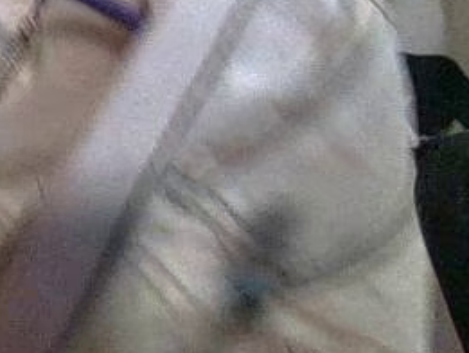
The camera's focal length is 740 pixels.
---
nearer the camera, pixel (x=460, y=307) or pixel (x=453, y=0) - pixel (x=460, y=307)
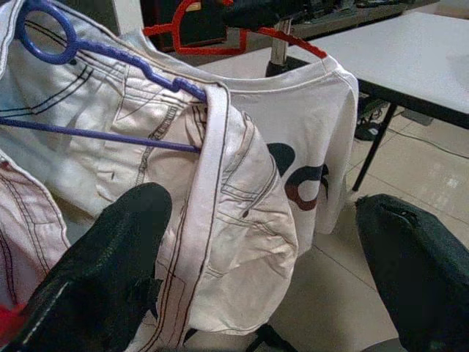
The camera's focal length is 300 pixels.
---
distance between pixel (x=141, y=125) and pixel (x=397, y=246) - 0.26 m
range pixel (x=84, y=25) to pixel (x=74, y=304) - 0.24 m
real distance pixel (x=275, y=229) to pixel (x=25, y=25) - 0.30 m
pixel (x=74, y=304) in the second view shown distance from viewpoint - 0.06 m
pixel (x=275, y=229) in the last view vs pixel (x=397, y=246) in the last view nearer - pixel (x=397, y=246) in the last view
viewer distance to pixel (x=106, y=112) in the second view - 0.28 m
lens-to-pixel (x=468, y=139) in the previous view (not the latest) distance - 0.10 m
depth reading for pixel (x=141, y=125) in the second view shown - 0.29 m
